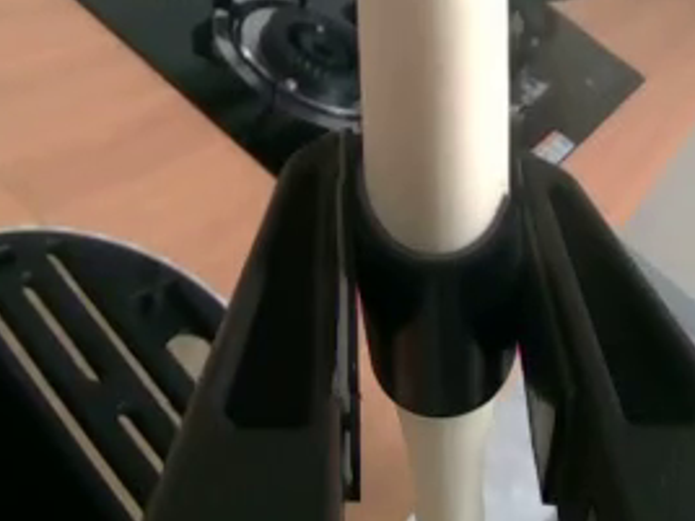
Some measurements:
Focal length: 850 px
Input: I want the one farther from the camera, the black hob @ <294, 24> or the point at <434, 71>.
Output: the black hob @ <294, 24>
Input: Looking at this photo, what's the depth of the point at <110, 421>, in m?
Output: 0.253 meters
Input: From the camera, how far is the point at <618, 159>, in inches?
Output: 37.4 inches
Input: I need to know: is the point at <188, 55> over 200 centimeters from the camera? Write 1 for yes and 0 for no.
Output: 0
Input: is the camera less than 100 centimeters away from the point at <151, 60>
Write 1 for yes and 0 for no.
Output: 1
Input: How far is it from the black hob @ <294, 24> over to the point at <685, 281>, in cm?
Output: 149.8 centimeters
